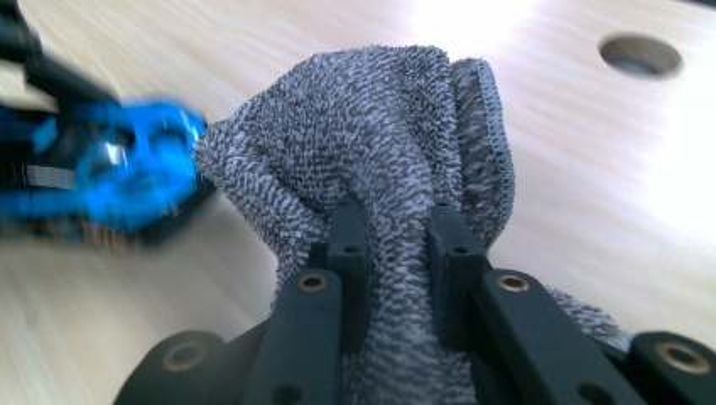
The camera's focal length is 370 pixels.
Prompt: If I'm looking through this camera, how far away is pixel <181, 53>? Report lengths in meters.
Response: 0.290

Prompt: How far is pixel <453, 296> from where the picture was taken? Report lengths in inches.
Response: 3.0

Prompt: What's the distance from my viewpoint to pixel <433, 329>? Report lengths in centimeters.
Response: 8.0

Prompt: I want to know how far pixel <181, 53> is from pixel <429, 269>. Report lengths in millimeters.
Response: 290

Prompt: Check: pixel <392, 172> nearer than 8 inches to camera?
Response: yes

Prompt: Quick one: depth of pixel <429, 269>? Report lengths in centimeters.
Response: 8.7

